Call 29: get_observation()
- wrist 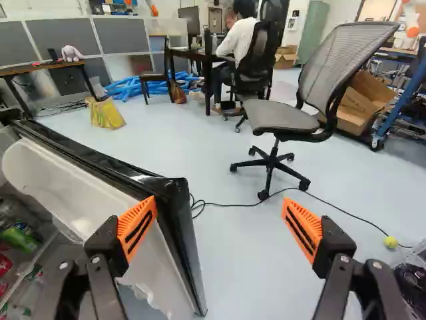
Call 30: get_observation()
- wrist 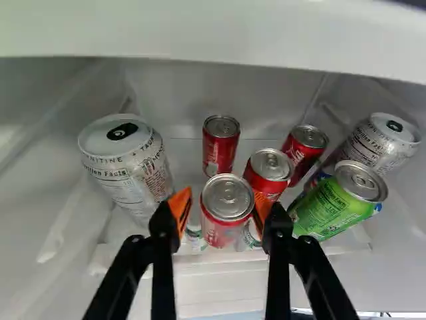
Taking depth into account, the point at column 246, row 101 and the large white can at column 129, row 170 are 0.9 feet apart.
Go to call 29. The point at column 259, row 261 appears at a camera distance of 2.8 feet.
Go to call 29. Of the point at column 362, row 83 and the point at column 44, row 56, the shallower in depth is the point at column 362, row 83.
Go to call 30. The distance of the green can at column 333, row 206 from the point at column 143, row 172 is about 0.6 feet.
